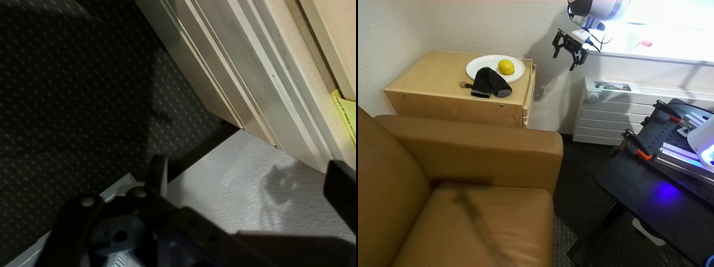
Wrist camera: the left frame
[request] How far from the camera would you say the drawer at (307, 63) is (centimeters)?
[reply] 28.8 centimeters.
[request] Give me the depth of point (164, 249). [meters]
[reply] I'd say 0.096 meters.
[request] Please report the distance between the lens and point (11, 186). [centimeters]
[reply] Looks like 95.9 centimeters.
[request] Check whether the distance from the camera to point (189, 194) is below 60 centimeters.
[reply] No
